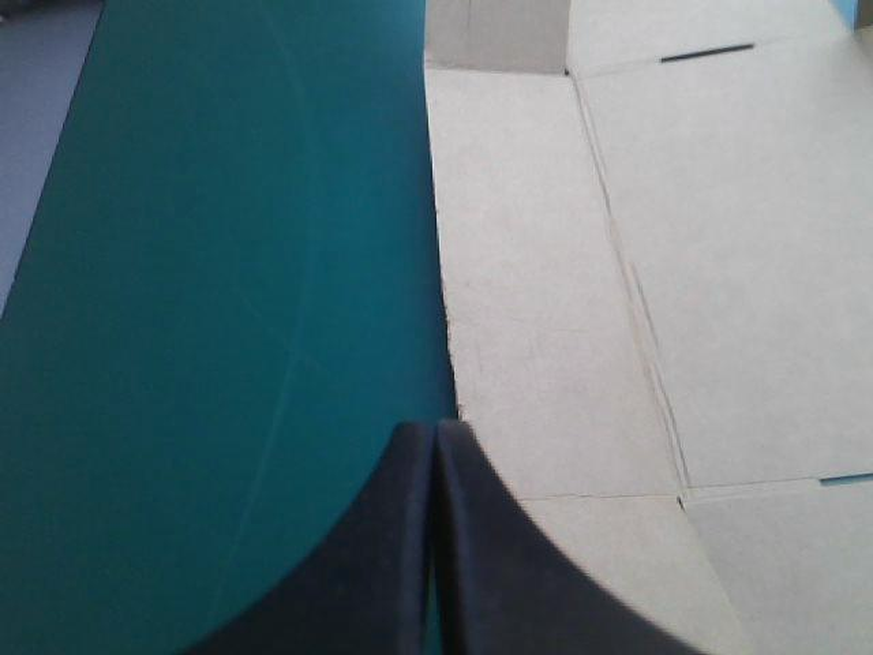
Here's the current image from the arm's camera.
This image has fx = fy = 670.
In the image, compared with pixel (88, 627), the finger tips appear higher.
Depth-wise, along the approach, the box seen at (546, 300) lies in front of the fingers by 23.9 cm.
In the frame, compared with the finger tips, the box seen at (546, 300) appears higher.
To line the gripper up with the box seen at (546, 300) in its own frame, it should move 6.3 cm right and 6.1 cm down.
